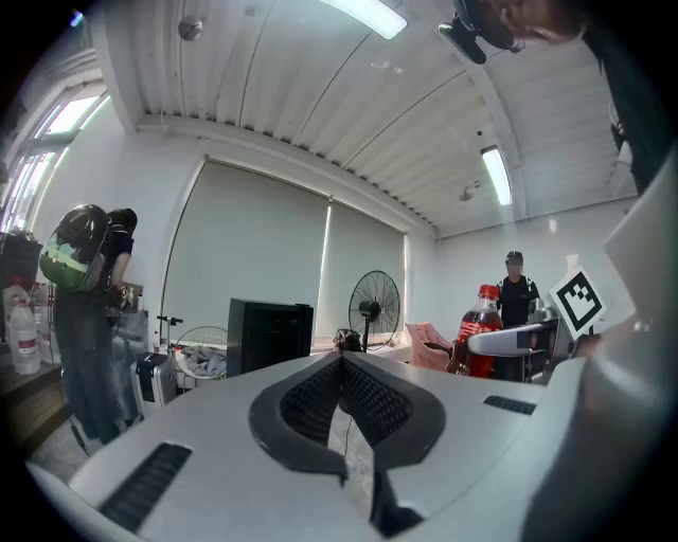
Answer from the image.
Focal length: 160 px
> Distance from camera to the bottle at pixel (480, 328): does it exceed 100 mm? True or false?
True.
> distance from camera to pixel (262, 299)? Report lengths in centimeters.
168.3 cm from the camera.
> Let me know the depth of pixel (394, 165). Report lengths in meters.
About 1.927 m from the camera.
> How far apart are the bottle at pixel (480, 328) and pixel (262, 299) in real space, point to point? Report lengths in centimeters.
My estimate is 186.6 cm.
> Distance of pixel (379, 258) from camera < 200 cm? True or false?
False.
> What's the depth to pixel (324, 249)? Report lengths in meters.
About 2.167 m from the camera.
